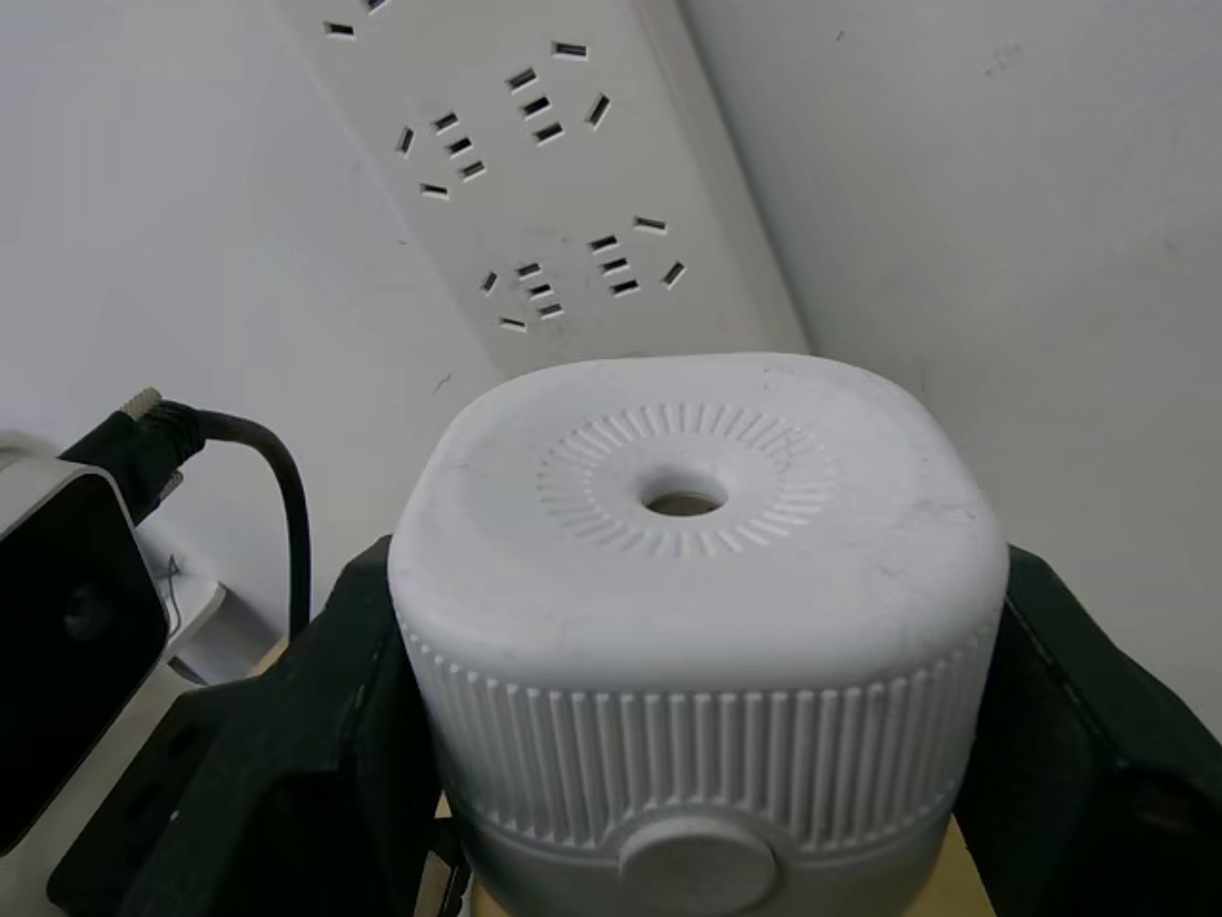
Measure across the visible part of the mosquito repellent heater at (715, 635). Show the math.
Real size ≈ 5.0 cm
Edge pixels: (403, 635), (993, 635)
Size in the image = 993 − 403 = 590 px
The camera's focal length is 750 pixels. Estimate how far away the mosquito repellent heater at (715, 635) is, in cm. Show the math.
Depth = focal length × real size ÷ size in the image = 750 × 5.0 ÷ 590 = 6.4 cm
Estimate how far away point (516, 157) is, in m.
0.18
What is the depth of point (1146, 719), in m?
0.06
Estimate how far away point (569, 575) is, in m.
0.06
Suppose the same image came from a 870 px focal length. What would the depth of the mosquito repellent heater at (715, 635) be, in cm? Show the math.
Depth = focal length × real size ÷ size in the image = 870 × 5.0 ÷ 590 = 7.4 cm
